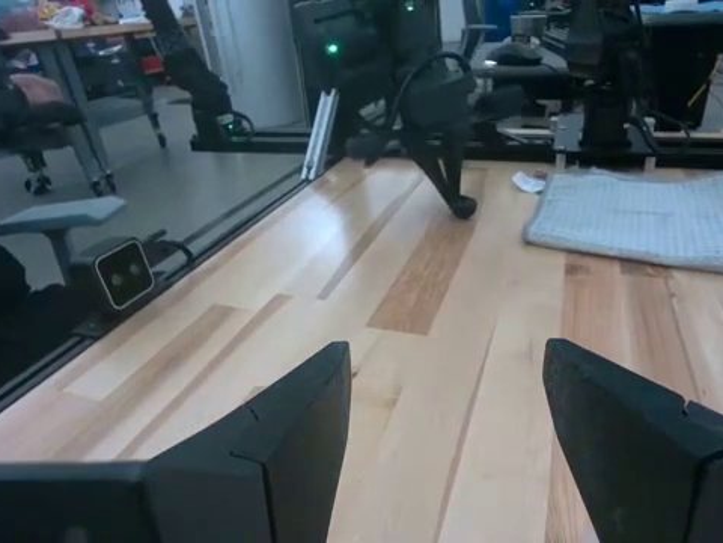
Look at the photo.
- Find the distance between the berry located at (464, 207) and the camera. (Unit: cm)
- ~50.0 centimeters
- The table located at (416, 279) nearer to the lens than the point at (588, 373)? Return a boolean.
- False
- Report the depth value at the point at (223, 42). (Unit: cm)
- ~359.1 centimeters
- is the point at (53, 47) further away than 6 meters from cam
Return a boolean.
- False
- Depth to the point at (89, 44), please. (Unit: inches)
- ~129.6 inches
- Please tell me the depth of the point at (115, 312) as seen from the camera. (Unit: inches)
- ~15.1 inches
